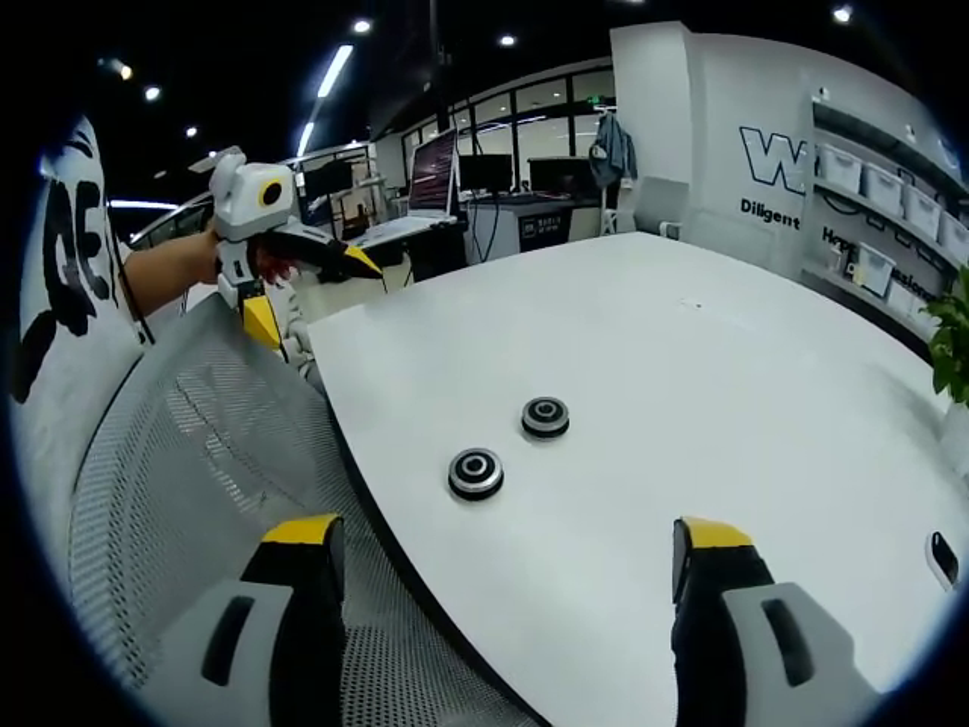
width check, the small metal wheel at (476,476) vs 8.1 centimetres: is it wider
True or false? False
